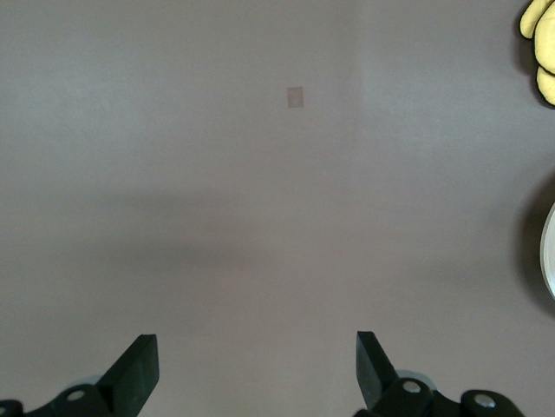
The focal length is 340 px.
Which is closer to the camera if you compare the point at (x=86, y=39) and the point at (x=112, y=302)?
(A) the point at (x=112, y=302)
(B) the point at (x=86, y=39)
(B)
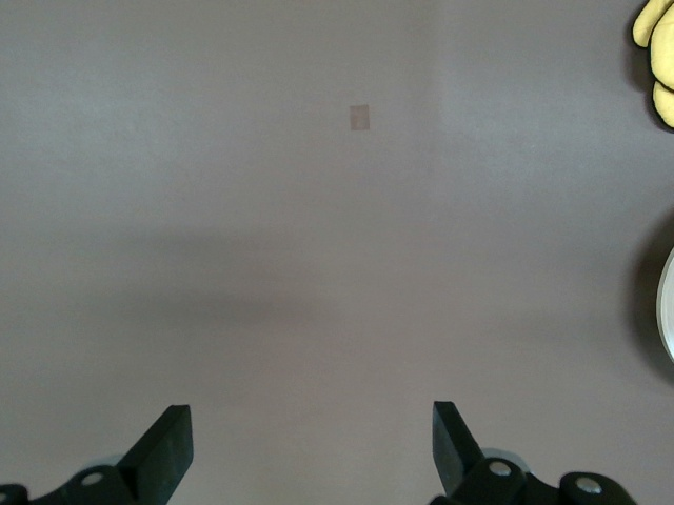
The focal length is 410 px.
Which is closer to the camera if you compare the point at (x=236, y=451) and the point at (x=222, y=74)?
(A) the point at (x=236, y=451)
(B) the point at (x=222, y=74)
(B)
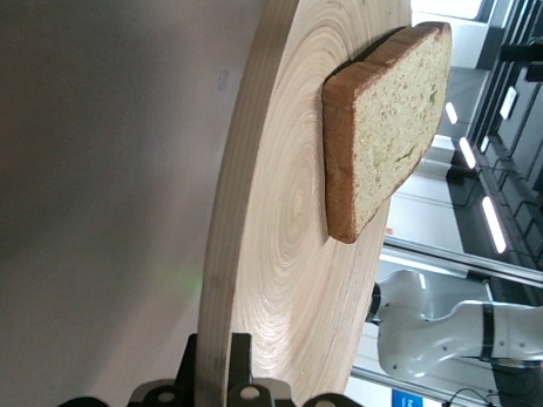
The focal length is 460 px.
Which is closer to the camera if you compare the point at (x=88, y=260) and the point at (x=216, y=290)?
(A) the point at (x=88, y=260)
(B) the point at (x=216, y=290)
(B)
